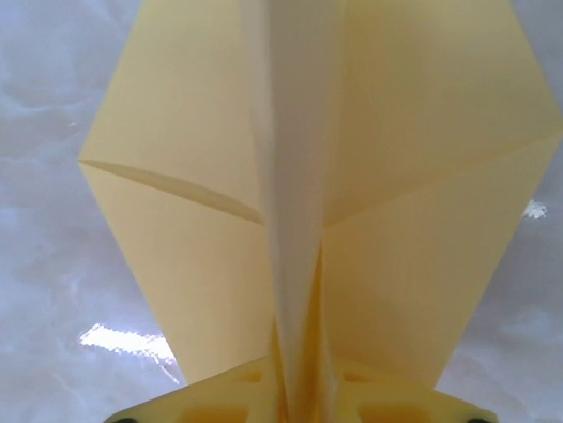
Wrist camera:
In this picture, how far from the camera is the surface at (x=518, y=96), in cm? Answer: Roughly 10 cm from the viewpoint.
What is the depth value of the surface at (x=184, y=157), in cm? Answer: Depth: 12 cm.
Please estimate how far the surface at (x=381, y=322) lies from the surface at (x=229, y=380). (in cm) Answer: Roughly 5 cm.
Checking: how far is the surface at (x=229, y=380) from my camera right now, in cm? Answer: 8 cm or so.
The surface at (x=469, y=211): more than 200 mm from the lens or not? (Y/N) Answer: N
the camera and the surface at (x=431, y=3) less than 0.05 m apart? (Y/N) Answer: N
